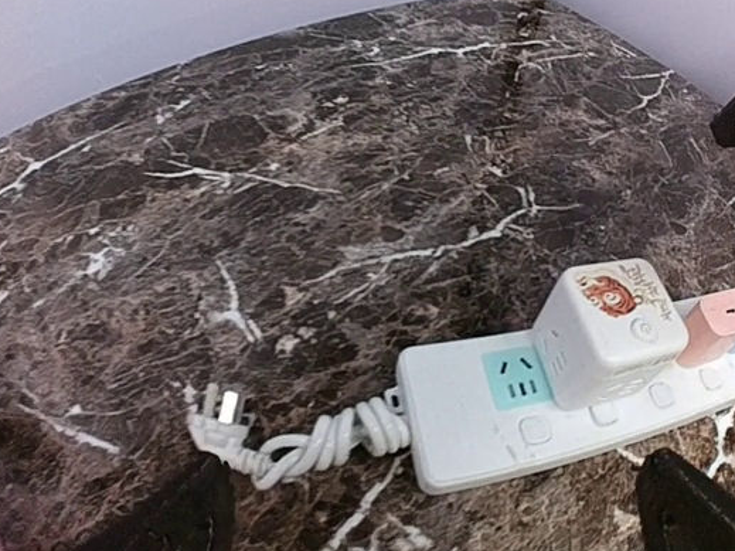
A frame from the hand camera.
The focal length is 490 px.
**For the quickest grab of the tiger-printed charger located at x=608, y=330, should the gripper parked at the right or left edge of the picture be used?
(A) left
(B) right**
(B) right

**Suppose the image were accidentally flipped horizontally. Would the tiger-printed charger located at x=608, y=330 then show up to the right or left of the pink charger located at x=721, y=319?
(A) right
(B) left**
(A) right

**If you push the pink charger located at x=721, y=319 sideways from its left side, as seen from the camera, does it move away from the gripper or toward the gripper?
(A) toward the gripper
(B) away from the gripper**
(B) away from the gripper

